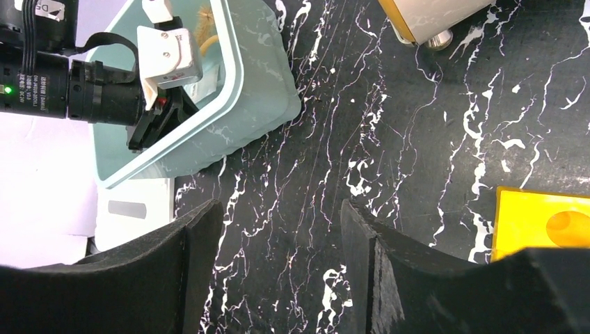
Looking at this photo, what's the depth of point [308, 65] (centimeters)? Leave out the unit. 38.9
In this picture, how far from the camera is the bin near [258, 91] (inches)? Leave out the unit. 11.9
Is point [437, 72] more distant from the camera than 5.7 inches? Yep
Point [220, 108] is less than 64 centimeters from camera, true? Yep
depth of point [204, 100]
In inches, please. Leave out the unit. 18.8
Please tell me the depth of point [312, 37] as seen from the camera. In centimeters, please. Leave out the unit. 38.8
